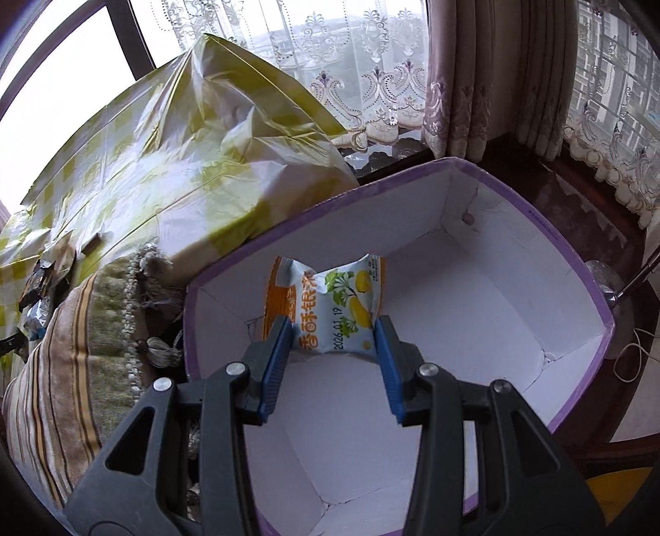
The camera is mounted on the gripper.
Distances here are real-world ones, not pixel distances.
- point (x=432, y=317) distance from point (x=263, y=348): 221mm
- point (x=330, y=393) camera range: 231mm
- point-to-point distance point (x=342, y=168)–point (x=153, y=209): 227mm
